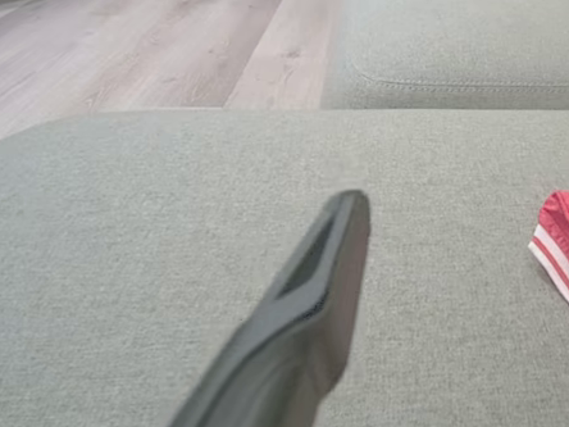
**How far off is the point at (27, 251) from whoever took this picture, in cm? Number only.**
38.8

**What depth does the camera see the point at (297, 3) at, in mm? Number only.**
2068

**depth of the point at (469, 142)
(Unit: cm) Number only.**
43.5

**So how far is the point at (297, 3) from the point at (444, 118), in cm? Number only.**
169.5

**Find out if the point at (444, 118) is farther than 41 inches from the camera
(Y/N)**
N

